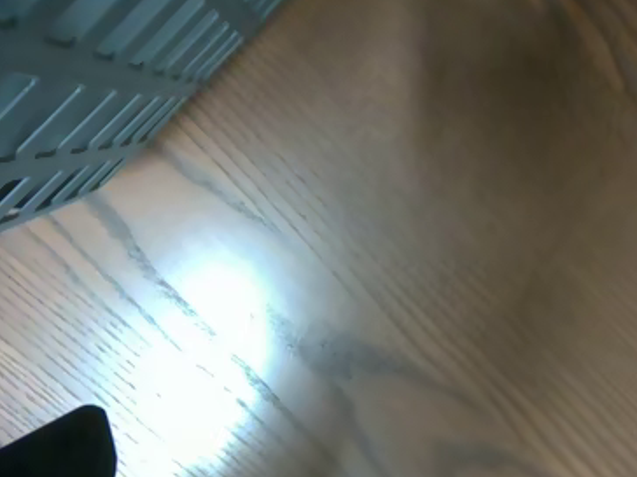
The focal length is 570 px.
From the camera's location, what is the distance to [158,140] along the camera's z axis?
0.309 meters

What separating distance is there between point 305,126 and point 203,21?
11.4 cm

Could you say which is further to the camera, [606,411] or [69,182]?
[606,411]

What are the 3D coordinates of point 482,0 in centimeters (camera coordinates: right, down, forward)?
(8.5, -12.3, 28.6)

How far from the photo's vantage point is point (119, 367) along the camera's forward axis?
0.330 m

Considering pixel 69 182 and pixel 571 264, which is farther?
pixel 571 264

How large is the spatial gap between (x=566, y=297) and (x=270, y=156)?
0.594 feet

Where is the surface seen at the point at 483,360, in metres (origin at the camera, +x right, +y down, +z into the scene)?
(0.094, 0.070, 0.315)

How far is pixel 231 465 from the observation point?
33.4 centimetres

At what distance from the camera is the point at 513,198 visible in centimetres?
30.0

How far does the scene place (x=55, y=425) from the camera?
0.287ft

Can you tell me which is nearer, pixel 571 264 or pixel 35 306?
pixel 571 264

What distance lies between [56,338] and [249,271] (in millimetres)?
113

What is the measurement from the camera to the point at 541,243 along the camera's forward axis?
302mm

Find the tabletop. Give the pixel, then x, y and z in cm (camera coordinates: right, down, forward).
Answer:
(485, 135), at (9.0, -5.5, 29.6)

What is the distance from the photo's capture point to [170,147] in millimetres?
309

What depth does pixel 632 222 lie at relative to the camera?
0.297m

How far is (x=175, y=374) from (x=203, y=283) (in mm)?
55
